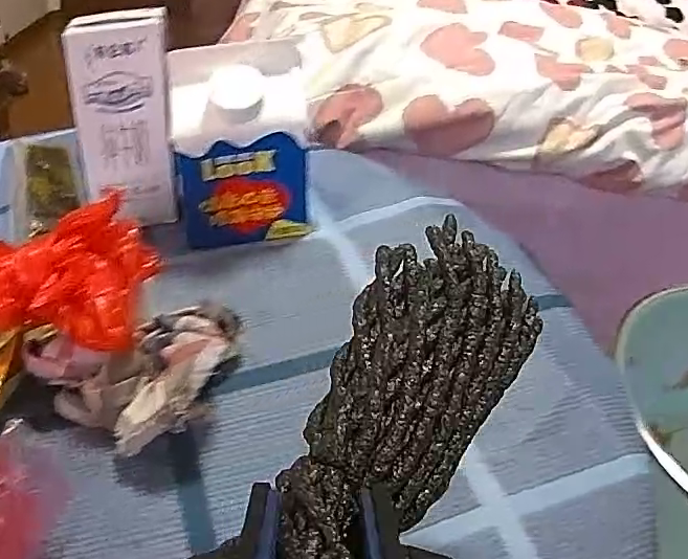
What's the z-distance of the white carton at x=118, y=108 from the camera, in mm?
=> Approximately 342 mm.
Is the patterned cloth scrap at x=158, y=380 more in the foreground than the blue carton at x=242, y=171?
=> Yep
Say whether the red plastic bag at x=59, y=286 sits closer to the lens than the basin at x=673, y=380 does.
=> Yep
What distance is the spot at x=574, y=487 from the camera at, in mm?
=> Somewhere near 231 mm.
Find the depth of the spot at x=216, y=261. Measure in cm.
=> Its depth is about 35.8 cm.
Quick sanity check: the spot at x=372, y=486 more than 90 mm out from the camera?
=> Yep
